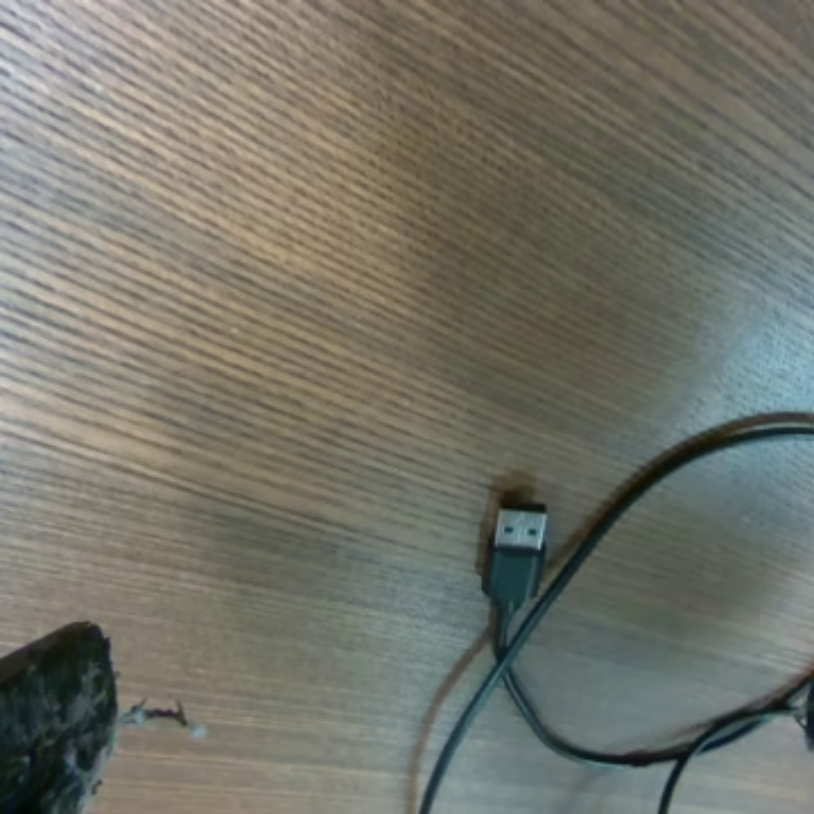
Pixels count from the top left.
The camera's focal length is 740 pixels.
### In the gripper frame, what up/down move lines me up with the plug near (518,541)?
Down: 1.7 inches

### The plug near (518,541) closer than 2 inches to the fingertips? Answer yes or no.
No

